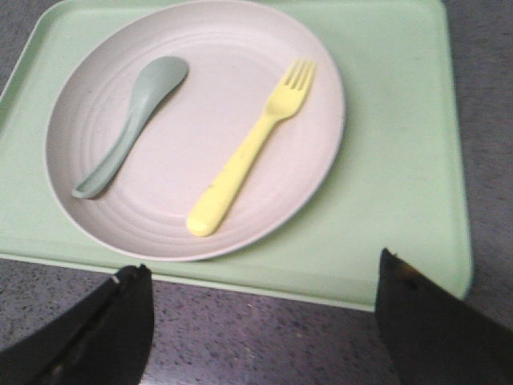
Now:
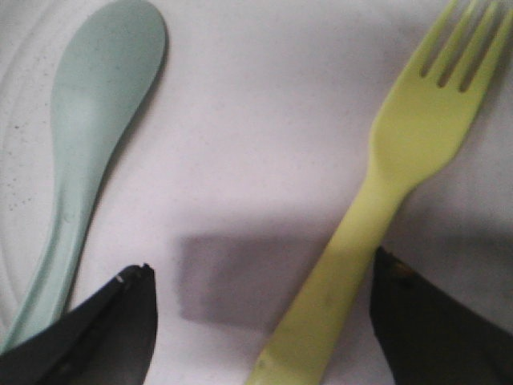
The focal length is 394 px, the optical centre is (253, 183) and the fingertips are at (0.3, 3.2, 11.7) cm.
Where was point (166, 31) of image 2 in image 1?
[187, 67]
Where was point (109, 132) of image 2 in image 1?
[157, 95]
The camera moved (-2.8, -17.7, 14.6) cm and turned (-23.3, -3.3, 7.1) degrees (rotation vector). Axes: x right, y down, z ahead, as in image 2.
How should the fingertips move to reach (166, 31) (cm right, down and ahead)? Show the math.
In image 1: (187, 67)
Lens distortion: small
With the camera's turn undone = (187, 67) rotated by (23.3, 3.3, -7.1) degrees = (169, -130)
Disparity in y = -130 - 31 = -161 px
Pixels from centre = -130 - 183 = -313 px
Depth = (focal length * move down - pixels from centre * move ahead) / disparity = (394 * (-17.7) - (-313) * 14.6) / (-161) = (-6973.8 - (-4569.8)) / (-161) = -2404 / (-161) = 14.9 cm
Right of the camera = (x - centre x) * depth / focal length = (166 - 253) * 14.9 / 394 = -3.3 cm
Down from the camera = (y - centre y) * depth / focal length = (31 - 183) * 14.9 / 394 = -5.7 cm
Offset = (right, down, depth) - fingertips = (-3.3, -5.7, 14.9) - (0.3, 3.2, 11.7) = (-3.6, -8.9, 3.2) cm
Would the fingertips close on that exact spot? no
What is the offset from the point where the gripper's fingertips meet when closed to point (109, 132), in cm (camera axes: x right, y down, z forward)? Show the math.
In image 1: (157, 95)
Lens distortion: small
With the camera's turn undone = (157, 95) rotated by (23.3, 3.3, -7.1) degrees = (142, -84)
Disparity in y = -84 - 132 = -216 px
Pixels from centre = -84 - 183 = -267 px
Depth = (focal length * move down - pixels from centre * move ahead) / disparity = (394 * (-17.7) - (-267) * 14.6) / (-216) = (-6973.8 - (-3898.2)) / (-216) = -3075.6 / (-216) = 14.2 cm
Right of the camera = (x - centre x) * depth / focal length = (109 - 253) * 14.2 / 394 = -5.2 cm
Down from the camera = (y - centre y) * depth / focal length = (132 - 183) * 14.2 / 394 = -1.8 cm
Offset = (right, down, depth) - fingertips = (-5.2, -1.8, 14.2) - (0.3, 3.2, 11.7) = (-5.5, -5.0, 2.5) cm
Would the fingertips close on that exact spot? no
